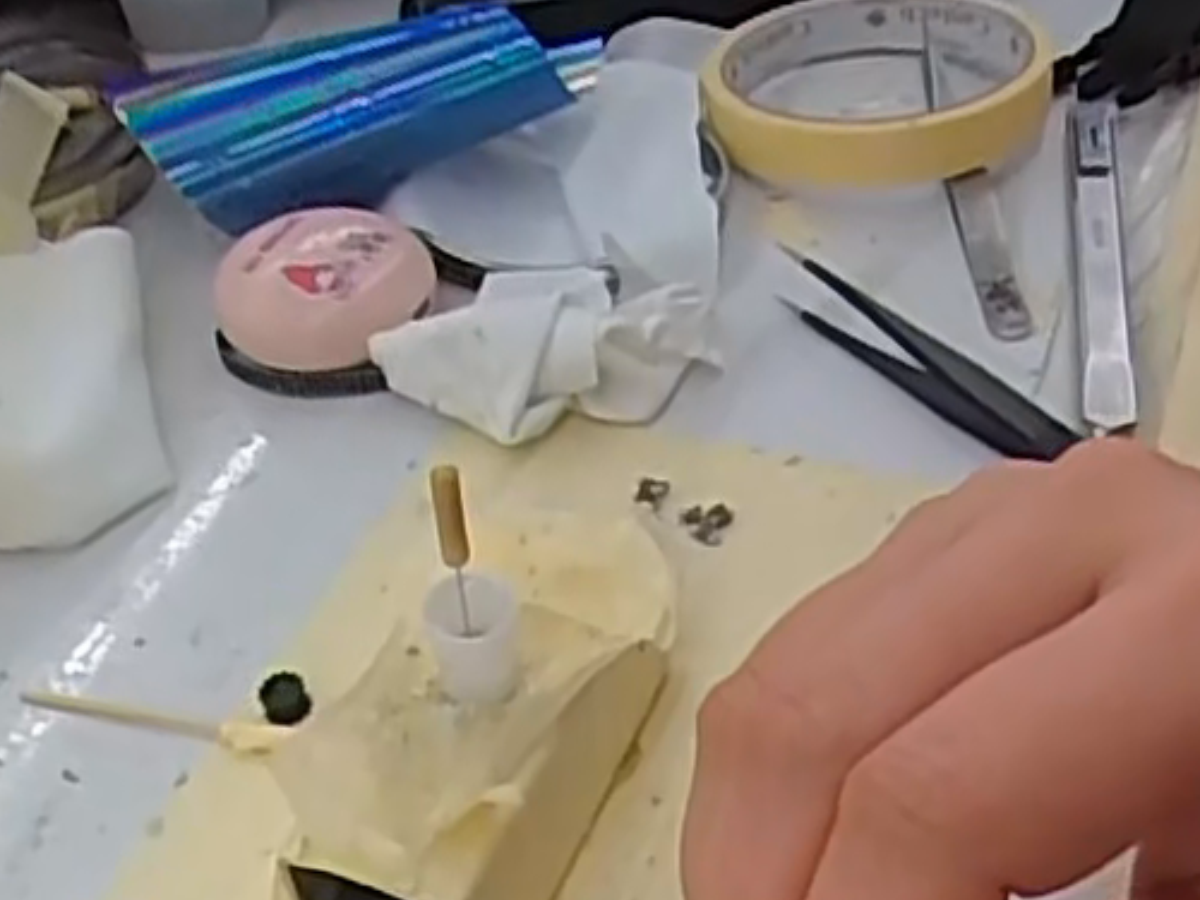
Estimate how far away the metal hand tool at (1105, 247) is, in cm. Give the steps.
Edges: (1088, 100), (1111, 433)
True size across the view ≈ 7.6 cm
Size in pixels = √((1111 − 1088)² + (433 − 100)²) = 334 px
Focal length ≈ 1590 px
Distance from the camera = focal length × true size ÷ size in pixels = 1590 × 7.6 ÷ 334 = 36.2 cm
